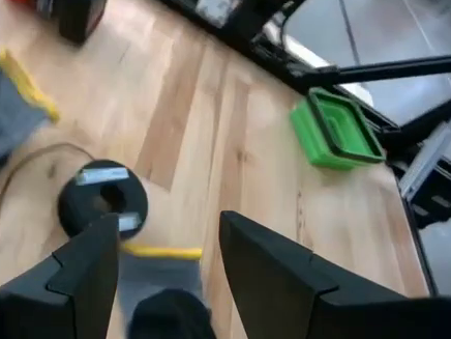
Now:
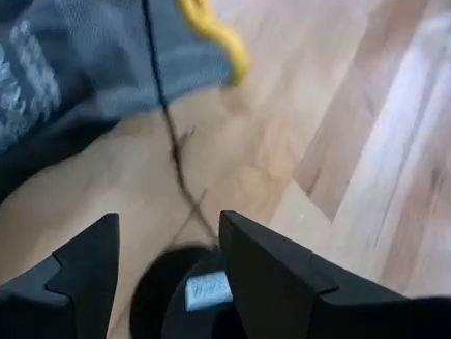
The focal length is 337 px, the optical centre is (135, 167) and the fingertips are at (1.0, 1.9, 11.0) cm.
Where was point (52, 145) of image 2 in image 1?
out of view
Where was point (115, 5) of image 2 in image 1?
out of view
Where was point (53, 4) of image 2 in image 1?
out of view
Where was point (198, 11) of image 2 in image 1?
[30, 92]
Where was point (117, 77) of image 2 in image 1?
out of view
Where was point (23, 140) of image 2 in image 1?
out of view
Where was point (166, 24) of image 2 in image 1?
[15, 103]
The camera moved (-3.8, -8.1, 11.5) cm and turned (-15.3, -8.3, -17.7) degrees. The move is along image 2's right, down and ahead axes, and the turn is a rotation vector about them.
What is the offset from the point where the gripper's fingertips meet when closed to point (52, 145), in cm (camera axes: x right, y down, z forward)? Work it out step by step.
In image 1: out of view, so can't triangulate
Estimated depth ≈ 13.0 cm
Right of the camera = (x - centre x) * depth / focal length = (52 - 135) * 13.0 / 337 = -3.2 cm
Down from the camera = (y - centre y) * depth / focal length = (145 - 167) * 13.0 / 337 = -0.8 cm
Offset = (right, down, depth) - fingertips = (-3.2, -0.8, 13.0) - (1.0, 1.9, 11.0) = (-4.2, -2.7, 2.0) cm
Would the fingertips close on that exact spot? no
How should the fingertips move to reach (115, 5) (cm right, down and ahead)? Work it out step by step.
In image 1: out of view, so can't triangulate
Estimated depth ≈ 12.4 cm
Right of the camera = (x - centre x) * depth / focal length = (115 - 135) * 12.4 / 337 = -0.7 cm
Down from the camera = (y - centre y) * depth / focal length = (5 - 167) * 12.4 / 337 = -6.0 cm
Offset = (right, down, depth) - fingertips = (-0.7, -6.0, 12.4) - (1.0, 1.9, 11.0) = (-1.7, -7.9, 1.4) cm
Would the fingertips close on that exact spot? no
